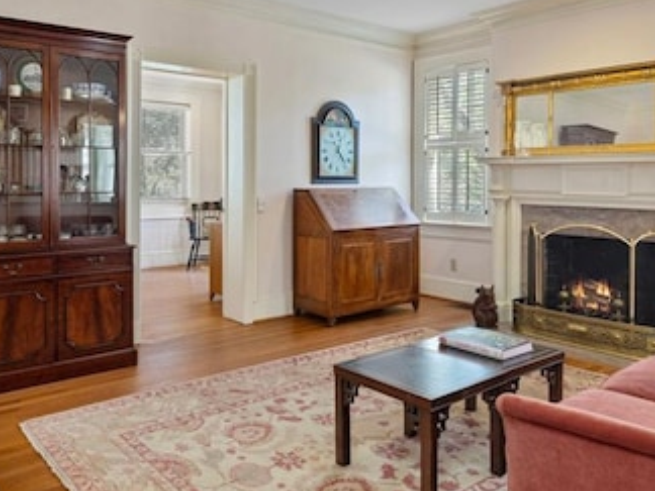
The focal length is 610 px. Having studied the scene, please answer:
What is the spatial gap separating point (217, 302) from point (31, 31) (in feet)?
11.0

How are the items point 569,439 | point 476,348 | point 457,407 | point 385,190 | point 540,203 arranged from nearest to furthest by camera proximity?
point 569,439 → point 476,348 → point 457,407 → point 540,203 → point 385,190

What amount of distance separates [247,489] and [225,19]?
3.59 metres

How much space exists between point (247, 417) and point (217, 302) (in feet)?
9.68

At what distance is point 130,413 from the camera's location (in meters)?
3.27

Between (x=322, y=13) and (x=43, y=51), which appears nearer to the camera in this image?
(x=43, y=51)

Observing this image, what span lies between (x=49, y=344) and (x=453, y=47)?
15.0 feet

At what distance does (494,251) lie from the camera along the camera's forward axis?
544cm

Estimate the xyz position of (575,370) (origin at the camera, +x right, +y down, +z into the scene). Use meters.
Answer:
(1.59, 0.80, 4.29)

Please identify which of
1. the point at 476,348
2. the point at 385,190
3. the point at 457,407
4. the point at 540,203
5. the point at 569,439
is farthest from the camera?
the point at 385,190

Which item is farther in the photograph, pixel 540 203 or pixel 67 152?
pixel 540 203

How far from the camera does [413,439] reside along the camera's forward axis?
3105 mm

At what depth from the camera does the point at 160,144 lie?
28.1ft

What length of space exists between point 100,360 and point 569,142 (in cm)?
386

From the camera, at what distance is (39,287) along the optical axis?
358 centimetres

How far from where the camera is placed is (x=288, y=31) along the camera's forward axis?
5.23 m

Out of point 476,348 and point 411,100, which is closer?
point 476,348

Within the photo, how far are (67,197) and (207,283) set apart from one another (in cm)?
354

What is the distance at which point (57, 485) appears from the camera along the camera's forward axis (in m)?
2.54

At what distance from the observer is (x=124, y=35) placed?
3940mm

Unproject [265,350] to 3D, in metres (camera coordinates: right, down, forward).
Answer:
(-0.46, 0.74, 4.50)

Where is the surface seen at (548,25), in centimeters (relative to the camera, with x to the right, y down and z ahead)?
(181, -183, 510)

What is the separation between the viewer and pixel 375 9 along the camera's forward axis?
208 inches
